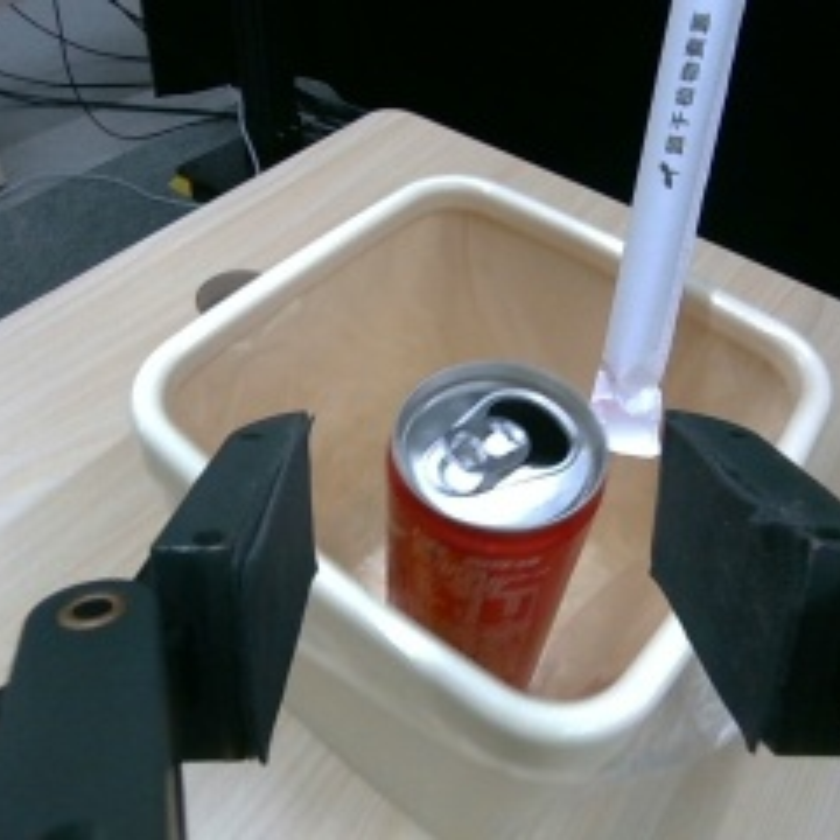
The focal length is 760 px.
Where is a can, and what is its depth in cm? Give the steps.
Position in the image: (498, 456)
Opposite edges: (391, 475), (580, 548)
Span in pixels = sqrt((580 - 391)^2 + (548 - 475)^2) = 203 px
True span: about 5.0 cm
Distance = focal length * true span / span in pixels = 760 * 5.0 / 203 = 18.7 cm
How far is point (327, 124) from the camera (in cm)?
164.0
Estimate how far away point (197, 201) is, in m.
1.605
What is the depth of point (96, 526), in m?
0.341
